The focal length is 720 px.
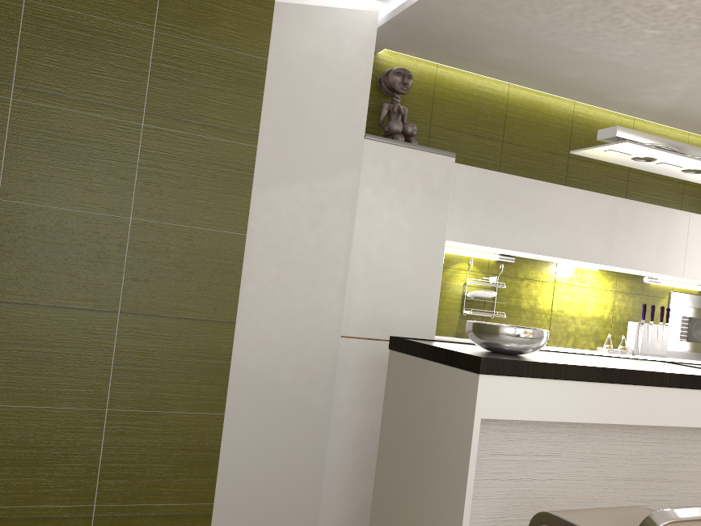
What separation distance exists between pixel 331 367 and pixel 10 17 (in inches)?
81.6

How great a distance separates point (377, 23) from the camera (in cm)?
361

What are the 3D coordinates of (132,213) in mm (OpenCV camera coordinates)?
(-954, -217, 3155)

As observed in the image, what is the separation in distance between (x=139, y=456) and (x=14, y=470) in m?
0.50

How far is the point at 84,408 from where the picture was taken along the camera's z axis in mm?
3088

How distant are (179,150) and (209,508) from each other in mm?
1637

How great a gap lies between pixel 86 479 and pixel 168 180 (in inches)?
53.0

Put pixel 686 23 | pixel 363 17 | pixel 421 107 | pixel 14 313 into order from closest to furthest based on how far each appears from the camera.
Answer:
pixel 14 313 < pixel 686 23 < pixel 363 17 < pixel 421 107

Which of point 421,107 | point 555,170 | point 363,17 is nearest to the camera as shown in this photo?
point 363,17

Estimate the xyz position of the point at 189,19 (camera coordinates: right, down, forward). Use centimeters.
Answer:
(-72, -109, 324)

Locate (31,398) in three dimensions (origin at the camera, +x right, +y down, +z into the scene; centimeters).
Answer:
(-133, 56, 300)

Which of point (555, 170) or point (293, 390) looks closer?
point (293, 390)

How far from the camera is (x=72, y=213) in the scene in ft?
10.0

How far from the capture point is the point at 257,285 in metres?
3.38

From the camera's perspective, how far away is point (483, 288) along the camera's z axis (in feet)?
14.5

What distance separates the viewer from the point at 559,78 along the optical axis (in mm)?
4186

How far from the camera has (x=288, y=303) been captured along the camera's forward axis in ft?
11.3

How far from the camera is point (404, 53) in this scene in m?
4.07

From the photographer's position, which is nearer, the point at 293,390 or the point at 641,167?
the point at 641,167

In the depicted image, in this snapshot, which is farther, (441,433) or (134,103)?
(134,103)

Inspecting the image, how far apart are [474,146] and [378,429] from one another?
6.03 feet

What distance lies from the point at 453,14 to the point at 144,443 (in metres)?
2.45

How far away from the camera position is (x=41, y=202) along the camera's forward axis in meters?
3.01
